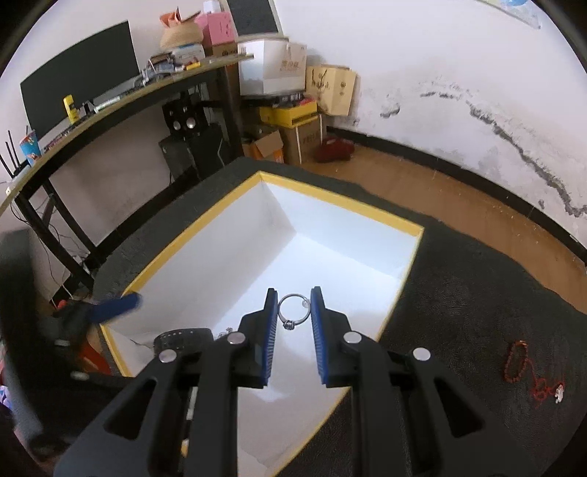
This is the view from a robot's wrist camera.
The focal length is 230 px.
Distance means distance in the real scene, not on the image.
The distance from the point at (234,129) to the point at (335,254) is 823 millimeters.
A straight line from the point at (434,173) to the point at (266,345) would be 1592 millimeters long.
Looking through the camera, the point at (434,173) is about 1255 millimeters away.
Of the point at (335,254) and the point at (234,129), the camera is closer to the point at (335,254).
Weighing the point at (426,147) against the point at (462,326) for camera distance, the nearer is the point at (462,326).
